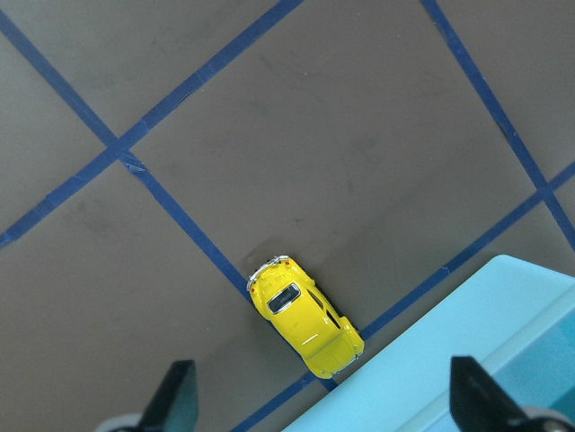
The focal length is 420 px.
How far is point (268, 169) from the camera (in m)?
0.312
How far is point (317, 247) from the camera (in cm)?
33.1
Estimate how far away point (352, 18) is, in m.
0.295
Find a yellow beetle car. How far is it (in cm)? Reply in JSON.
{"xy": [286, 296], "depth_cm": 29.8}
